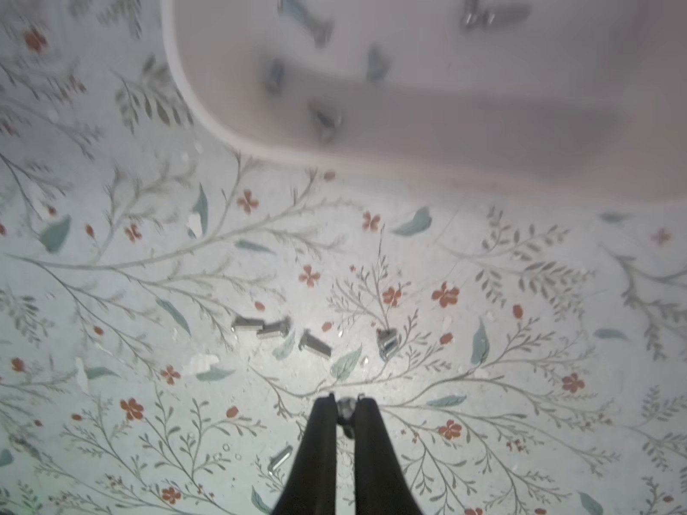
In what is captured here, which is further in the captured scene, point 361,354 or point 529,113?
point 361,354

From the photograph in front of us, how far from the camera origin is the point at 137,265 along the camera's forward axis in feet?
0.702

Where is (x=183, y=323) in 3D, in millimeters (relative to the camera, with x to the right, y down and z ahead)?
(-121, 46, 220)

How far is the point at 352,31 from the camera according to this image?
0.554ft

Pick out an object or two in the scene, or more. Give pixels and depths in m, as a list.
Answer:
- storage box [516, 66]: 0.165 m
- desk [560, 357]: 0.200 m

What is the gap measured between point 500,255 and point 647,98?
0.115 m

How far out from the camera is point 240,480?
0.795 ft

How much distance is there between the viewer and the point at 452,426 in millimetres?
217

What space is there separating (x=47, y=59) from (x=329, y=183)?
0.671 ft

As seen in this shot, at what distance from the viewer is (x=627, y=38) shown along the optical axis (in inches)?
6.19

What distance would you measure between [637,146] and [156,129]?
305 mm

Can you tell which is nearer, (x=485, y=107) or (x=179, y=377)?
(x=485, y=107)

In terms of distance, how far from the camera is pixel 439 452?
0.222 m

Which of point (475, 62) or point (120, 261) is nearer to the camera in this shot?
point (475, 62)

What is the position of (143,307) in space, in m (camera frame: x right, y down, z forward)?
(-0.152, 0.035, 0.220)

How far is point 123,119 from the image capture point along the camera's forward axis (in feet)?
0.640

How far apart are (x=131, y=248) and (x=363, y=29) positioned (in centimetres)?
21.0

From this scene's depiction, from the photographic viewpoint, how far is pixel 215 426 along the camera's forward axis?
0.234 m
